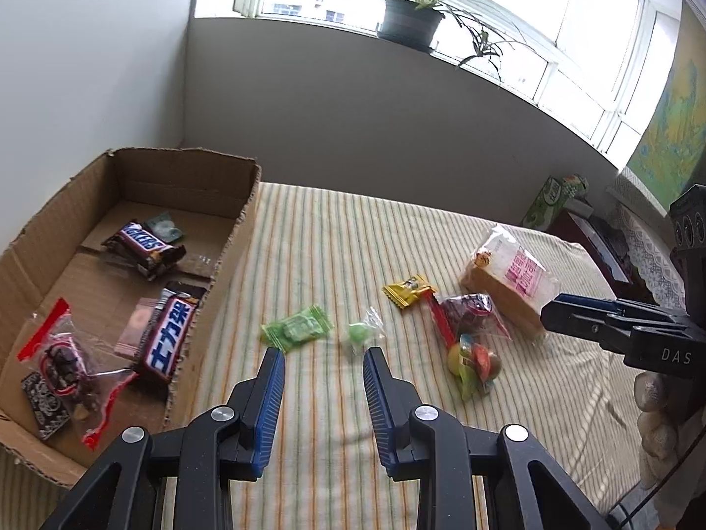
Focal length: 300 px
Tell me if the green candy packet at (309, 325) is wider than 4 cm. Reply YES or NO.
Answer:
NO.
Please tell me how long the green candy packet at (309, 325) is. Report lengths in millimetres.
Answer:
Somewhere around 47 mm.
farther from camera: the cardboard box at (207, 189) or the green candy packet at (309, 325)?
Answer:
The cardboard box is further.
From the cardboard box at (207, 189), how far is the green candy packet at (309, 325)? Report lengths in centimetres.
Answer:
Roughly 15.5 cm in a straight line.
